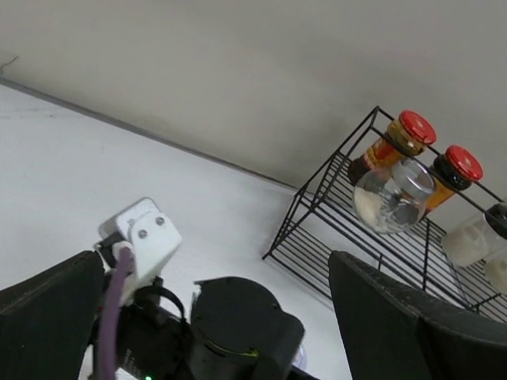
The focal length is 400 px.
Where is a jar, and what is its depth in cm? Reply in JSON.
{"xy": [456, 169], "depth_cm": 57.2}
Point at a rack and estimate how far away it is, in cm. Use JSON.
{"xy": [302, 252], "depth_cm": 71.6}
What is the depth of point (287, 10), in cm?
57.3
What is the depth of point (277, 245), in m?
0.649
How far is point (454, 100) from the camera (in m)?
0.692
